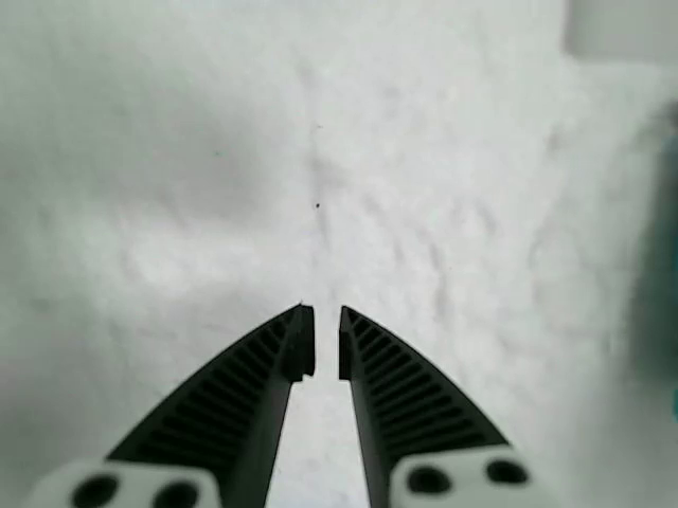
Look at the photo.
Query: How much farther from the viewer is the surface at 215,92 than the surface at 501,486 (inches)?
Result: 2.1 inches.
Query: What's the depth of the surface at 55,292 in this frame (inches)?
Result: 6.2 inches.
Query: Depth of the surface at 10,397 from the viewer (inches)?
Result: 7.1 inches.
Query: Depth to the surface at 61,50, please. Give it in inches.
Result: 4.8 inches.
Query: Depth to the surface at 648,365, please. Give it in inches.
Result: 7.0 inches.
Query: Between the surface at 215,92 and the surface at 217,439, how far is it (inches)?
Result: 3.4 inches.
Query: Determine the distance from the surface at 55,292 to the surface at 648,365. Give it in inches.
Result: 8.3 inches.
